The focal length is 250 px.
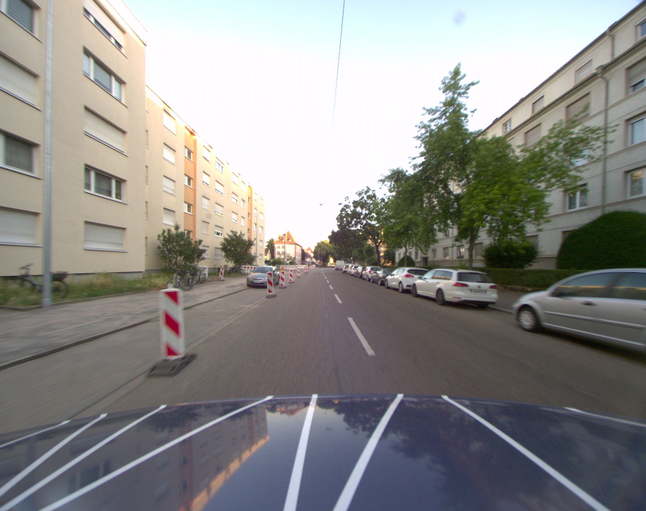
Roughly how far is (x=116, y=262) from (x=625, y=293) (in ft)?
61.5

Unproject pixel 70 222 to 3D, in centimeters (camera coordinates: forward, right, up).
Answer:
(1122, -1150, 149)

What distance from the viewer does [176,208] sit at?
22947 mm

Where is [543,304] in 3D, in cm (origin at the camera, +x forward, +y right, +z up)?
(557, 475, -107)

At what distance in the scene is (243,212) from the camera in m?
40.2

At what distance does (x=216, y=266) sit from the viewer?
30.7m

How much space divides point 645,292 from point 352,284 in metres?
16.6

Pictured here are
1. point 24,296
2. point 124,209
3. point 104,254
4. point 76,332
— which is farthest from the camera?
point 124,209

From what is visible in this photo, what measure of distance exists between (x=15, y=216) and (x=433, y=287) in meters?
16.5

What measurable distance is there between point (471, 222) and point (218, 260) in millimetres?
27436

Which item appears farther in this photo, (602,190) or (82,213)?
(602,190)

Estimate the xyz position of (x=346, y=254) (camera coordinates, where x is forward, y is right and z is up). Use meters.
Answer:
(68.53, 6.07, 0.10)

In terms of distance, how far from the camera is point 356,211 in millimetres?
38037

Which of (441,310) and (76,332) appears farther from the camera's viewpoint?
(441,310)

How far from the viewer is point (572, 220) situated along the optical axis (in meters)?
18.4

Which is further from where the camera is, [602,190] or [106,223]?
[602,190]

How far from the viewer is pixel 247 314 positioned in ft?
28.3

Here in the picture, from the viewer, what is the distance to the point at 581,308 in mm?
4724

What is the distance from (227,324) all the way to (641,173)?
23462 millimetres

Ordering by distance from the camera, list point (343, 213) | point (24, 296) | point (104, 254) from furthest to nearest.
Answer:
point (343, 213) > point (104, 254) > point (24, 296)

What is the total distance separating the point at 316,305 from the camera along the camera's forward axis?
10.4 m

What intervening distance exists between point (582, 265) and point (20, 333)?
62.6 feet

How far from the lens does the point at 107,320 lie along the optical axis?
6.77m
